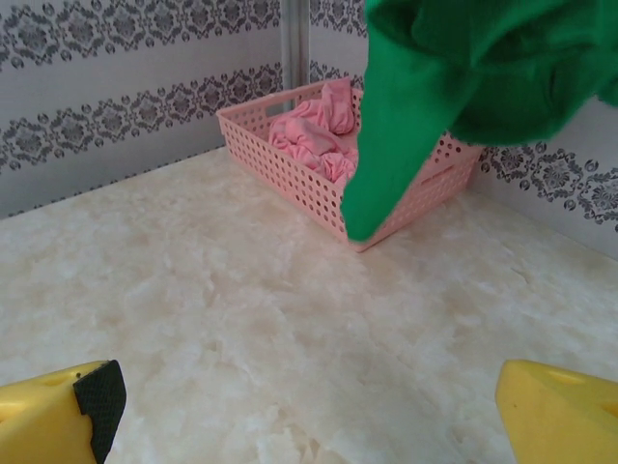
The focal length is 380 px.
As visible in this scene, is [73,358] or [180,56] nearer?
[73,358]

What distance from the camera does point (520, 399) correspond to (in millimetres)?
85

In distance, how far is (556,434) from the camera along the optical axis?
7.3 centimetres

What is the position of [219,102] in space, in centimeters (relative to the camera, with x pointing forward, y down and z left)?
(71.2, -25.0, 16.8)

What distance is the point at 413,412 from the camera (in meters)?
0.319

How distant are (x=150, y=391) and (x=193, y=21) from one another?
1.838 feet

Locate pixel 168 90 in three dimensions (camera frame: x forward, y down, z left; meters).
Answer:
(0.640, -0.247, 0.239)

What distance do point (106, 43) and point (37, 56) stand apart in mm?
92

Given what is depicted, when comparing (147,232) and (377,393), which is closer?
(377,393)

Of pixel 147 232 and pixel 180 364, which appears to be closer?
pixel 180 364

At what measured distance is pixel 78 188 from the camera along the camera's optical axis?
2.051ft

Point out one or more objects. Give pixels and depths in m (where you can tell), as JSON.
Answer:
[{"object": "hanging green t-shirt", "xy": [435, 97]}, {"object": "metal frame post", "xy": [294, 40], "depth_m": 0.722}, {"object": "pink basket", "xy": [291, 164], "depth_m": 0.502}]

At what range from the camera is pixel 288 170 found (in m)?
0.508

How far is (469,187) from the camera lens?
57.9 centimetres

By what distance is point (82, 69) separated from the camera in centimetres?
54.6

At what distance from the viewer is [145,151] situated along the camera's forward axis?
2.187ft

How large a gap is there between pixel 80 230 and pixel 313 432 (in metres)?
0.403

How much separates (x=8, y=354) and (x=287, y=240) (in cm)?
31.0
